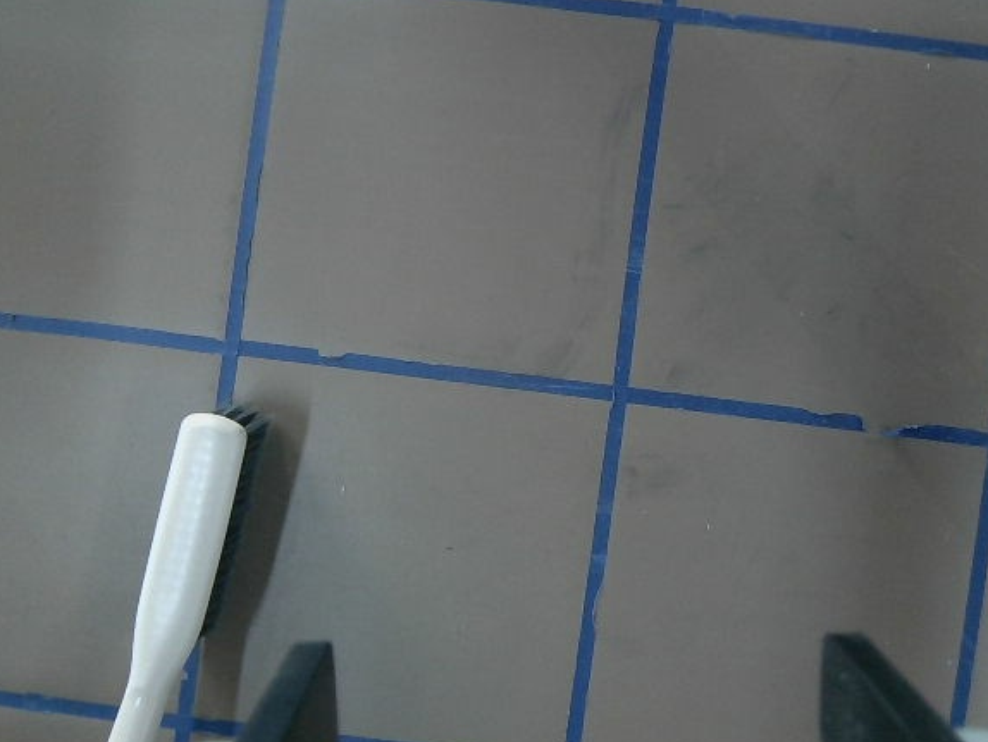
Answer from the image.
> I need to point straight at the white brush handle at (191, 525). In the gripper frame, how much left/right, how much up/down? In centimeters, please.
19.3 cm left, 5.6 cm down
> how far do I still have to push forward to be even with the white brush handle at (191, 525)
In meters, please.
0.279 m
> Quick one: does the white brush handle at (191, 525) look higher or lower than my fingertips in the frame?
higher
